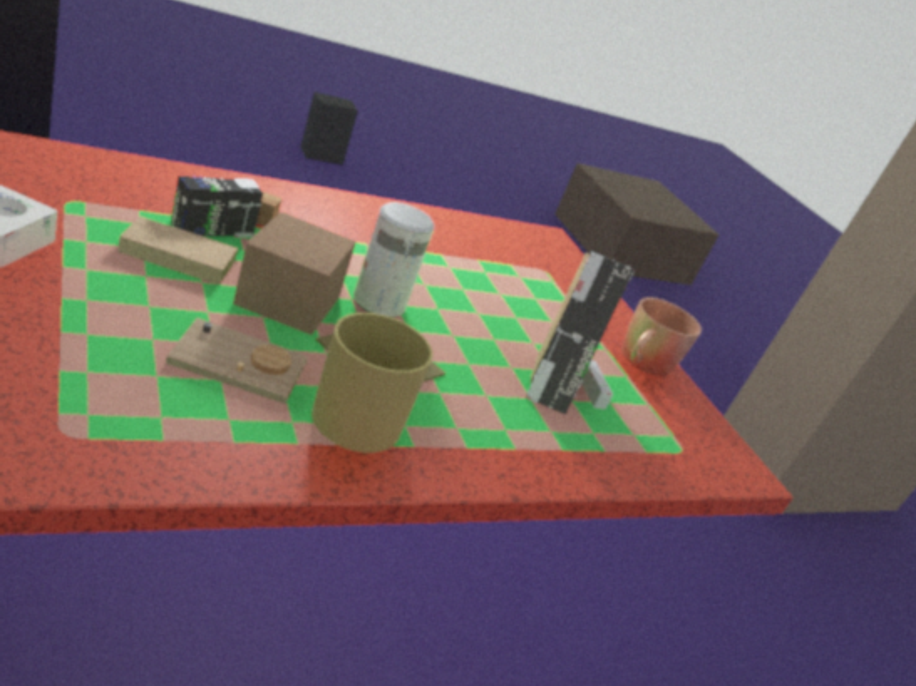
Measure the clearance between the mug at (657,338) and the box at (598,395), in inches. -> Roughly 2.5 inches
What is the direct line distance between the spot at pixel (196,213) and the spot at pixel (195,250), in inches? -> Roughly 2.8 inches
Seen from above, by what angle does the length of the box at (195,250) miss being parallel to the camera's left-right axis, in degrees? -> Roughly 4°
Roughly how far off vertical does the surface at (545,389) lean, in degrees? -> Roughly 13°
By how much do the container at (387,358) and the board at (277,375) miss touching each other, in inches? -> Roughly 1.0 inches
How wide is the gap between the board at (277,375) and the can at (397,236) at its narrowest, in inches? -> Roughly 5.6 inches
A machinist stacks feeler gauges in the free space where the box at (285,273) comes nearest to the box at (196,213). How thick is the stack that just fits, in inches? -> Roughly 2.9 inches
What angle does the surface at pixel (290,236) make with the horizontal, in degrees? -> Roughly 0°
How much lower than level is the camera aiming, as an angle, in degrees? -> Roughly 30°
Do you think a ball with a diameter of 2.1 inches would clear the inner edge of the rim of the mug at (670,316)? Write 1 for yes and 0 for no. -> 1
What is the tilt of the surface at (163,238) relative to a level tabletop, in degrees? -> Roughly 0°
